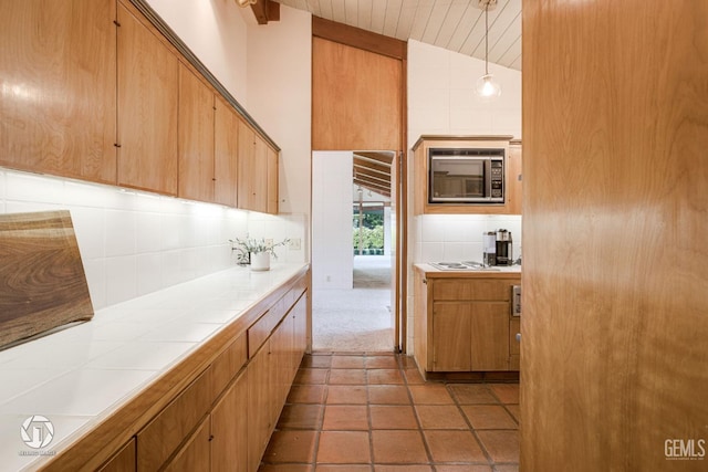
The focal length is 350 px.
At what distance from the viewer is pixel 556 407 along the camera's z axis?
2.95 ft

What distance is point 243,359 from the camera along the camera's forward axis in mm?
1467

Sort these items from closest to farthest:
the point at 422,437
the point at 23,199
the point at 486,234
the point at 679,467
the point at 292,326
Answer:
the point at 679,467 → the point at 23,199 → the point at 422,437 → the point at 292,326 → the point at 486,234

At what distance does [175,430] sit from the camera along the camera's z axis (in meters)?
0.93

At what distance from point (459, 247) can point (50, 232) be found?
10.2 feet

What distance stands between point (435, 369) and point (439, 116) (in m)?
2.39

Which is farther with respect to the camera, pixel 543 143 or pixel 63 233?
pixel 63 233

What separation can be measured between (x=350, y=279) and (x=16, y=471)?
6.62m

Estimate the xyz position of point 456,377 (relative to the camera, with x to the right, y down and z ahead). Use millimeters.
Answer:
(863, 1194, 2938)

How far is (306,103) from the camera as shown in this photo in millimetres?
3498

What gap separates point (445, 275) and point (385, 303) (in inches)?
118

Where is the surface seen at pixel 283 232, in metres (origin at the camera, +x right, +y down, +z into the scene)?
(-0.71, -0.03, 3.53)

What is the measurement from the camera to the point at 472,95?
3467 mm

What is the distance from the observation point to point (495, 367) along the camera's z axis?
2869 mm

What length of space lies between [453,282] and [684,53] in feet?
7.99

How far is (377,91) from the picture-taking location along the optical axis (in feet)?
11.6

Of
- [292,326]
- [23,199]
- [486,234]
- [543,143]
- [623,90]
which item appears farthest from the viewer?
[486,234]

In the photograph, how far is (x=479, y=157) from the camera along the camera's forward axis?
3131 mm

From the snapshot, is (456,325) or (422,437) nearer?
(422,437)

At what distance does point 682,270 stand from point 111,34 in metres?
1.66

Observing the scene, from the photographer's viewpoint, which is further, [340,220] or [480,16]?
[340,220]

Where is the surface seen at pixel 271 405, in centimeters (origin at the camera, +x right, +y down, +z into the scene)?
(-46, 95, 195)

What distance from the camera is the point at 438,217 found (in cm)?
349
